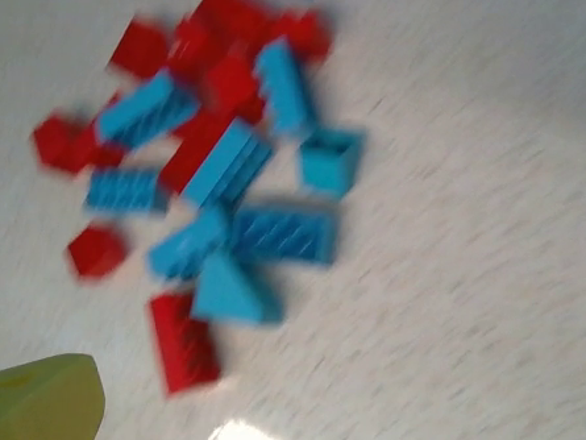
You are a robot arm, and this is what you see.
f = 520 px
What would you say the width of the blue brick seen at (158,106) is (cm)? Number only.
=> 3.4
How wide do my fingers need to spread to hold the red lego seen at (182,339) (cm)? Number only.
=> 3.2
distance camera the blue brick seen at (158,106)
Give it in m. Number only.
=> 0.349
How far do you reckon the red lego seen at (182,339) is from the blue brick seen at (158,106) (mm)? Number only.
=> 155
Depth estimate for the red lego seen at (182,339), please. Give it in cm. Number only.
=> 32.2
